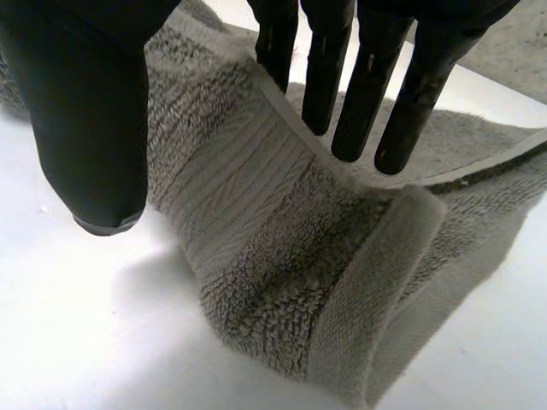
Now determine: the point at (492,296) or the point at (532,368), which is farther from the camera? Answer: The point at (492,296), by depth.
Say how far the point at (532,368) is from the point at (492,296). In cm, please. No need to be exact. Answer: 4 centimeters
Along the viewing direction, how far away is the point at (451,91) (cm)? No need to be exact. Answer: About 42 centimeters.
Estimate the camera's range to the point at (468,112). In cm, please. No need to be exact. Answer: 38 centimeters or so.
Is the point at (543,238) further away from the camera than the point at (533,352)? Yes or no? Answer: Yes.
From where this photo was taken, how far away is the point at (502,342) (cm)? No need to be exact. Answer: 16 centimeters, roughly.
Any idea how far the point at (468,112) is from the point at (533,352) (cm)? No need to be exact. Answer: It comes to 30 centimeters.
